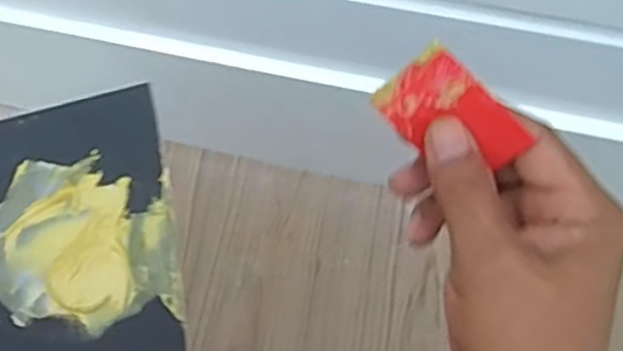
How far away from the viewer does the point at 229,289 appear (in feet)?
2.301

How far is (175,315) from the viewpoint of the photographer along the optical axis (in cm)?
35.2

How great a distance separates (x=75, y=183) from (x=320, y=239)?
0.395 m

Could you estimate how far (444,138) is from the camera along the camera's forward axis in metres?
0.304

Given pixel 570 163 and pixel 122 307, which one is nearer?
pixel 570 163

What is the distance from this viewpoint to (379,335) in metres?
0.701

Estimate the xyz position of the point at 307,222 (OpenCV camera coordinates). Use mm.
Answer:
(-5, 48, 737)

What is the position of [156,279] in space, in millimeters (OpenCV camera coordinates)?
(-79, 52, 355)

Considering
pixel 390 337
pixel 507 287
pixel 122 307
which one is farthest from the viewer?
pixel 390 337

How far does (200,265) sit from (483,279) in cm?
46.1

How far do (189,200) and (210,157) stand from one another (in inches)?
2.32

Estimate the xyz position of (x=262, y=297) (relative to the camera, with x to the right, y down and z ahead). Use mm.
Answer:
(-49, 120, 703)

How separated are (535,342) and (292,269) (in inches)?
17.83

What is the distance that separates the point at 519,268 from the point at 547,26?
275 mm

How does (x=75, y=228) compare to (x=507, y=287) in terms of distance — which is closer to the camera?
(x=507, y=287)

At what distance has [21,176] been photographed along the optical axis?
0.369 meters

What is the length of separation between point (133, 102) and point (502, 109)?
0.182 meters

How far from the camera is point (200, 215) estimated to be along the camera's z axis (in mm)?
719

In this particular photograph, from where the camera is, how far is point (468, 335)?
28.4 centimetres

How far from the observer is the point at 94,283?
35.6 cm

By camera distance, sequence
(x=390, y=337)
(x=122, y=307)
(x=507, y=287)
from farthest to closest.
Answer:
(x=390, y=337) > (x=122, y=307) > (x=507, y=287)

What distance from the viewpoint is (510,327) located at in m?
0.279
